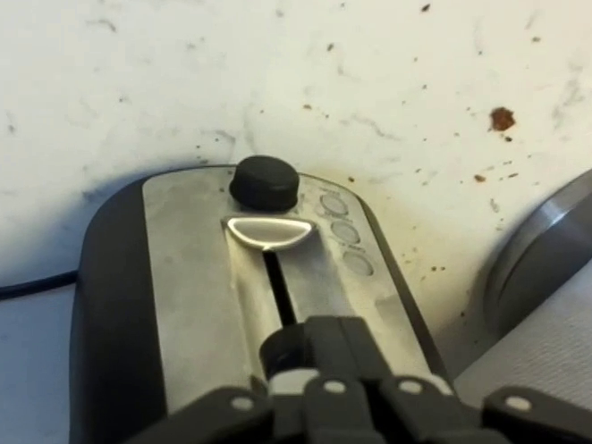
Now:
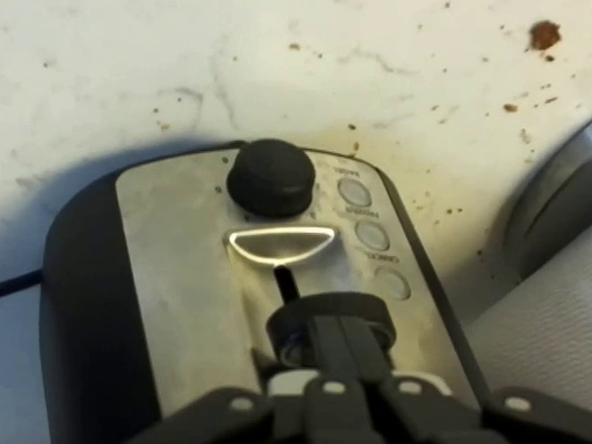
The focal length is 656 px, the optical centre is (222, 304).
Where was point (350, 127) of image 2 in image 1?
[350, 179]
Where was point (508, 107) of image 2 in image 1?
[478, 178]
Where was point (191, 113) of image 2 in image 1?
[225, 152]
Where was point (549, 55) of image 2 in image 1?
[508, 136]
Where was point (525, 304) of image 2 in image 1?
[500, 357]
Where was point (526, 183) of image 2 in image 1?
[498, 250]
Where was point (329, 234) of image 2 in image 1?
moved
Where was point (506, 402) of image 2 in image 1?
on the gripper
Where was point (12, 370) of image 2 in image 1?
[44, 380]
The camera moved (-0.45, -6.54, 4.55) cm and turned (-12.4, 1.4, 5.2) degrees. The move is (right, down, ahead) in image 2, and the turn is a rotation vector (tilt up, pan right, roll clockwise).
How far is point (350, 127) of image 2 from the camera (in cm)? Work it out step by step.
In image 1: (350, 179)
Lens distortion: small
Corrected for the turn = (350, 179) rotated by (12.4, -1.4, -5.2) degrees = (322, 13)
Parallax in y = 13 − 127 = -114 px
Pixels from centre = 13 − 304 = -291 px
Depth = (focal length × move down − pixels from centre × move ahead) ÷ parallax = (656 × (-6.54) − (-291) × 4.55) ÷ (-114) = (-4290.24 − (-1324.05)) ÷ (-114) = -2966.19 ÷ (-114) = 26.0 cm
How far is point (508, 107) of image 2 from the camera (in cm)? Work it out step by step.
In image 1: (478, 178)
Lens distortion: small
Corrected for the turn = (478, 178) rotated by (12.4, -1.4, -5.2) degrees = (458, 0)
Parallax in y = 0 − 107 = -107 px
Pixels from centre = 0 − 304 = -304 px
Depth = (focal length × move down − pixels from centre × move ahead) ÷ parallax = (656 × (-6.54) − (-304) × 4.55) ÷ (-107) = (-4290.24 − (-1383.2)) ÷ (-107) = -2907.04 ÷ (-107) = 27.2 cm
